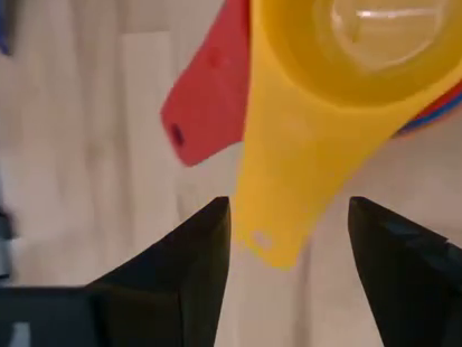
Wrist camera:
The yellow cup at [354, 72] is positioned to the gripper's right.
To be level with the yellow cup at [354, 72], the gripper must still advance 1.4 centimeters.
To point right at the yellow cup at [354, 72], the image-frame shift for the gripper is up.
